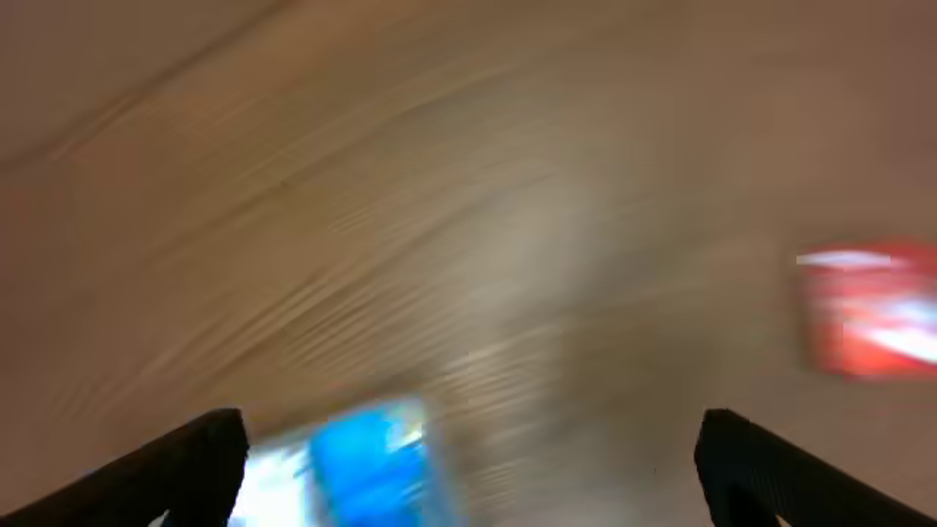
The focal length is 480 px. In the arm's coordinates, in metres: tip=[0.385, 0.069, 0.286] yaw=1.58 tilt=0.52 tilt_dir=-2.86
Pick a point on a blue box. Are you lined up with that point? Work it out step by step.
Blue box: at (366, 461)
Where the gripper would land: (521, 330)
Gap right in the picture ≈ -0.113 m
Gap up in the picture ≈ -0.097 m
Picture right, in the arm's axes = (cos(yaw), sin(yaw)) = (cos(1.58), sin(1.58)) = (-0.009, 1.000)
Picture up, in the arm's axes = (-sin(yaw), cos(yaw)) = (-1.000, -0.009)
Move = gap right · picture right + gap up · picture up = -0.113 · (-0.009, 1.000) + (-0.097) · (-1.000, -0.009) = (0.098, -0.112) m
Target = tip + move = (0.385, 0.069) + (0.098, -0.112) = (0.483, -0.043) m
Distance to move = √(0.098² + (-0.112)²) = 0.149 m
Lined up (within 0.02 m)? 0.149 ≥ 0.02, so no
